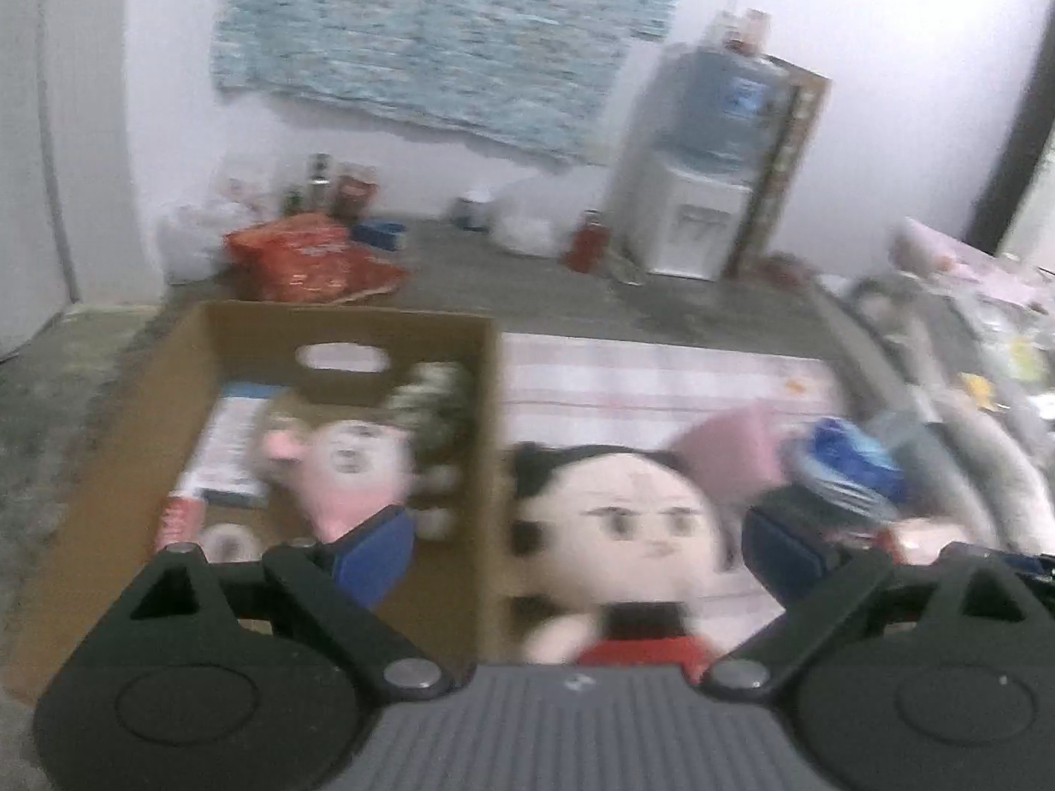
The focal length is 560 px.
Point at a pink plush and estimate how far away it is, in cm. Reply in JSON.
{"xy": [351, 467], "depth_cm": 37.5}
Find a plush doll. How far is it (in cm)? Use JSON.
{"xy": [615, 534], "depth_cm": 33.6}
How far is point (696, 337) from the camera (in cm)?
156.7
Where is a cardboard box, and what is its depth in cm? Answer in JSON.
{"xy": [446, 604], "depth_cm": 37.4}
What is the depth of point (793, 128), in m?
1.554
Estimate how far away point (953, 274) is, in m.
1.316
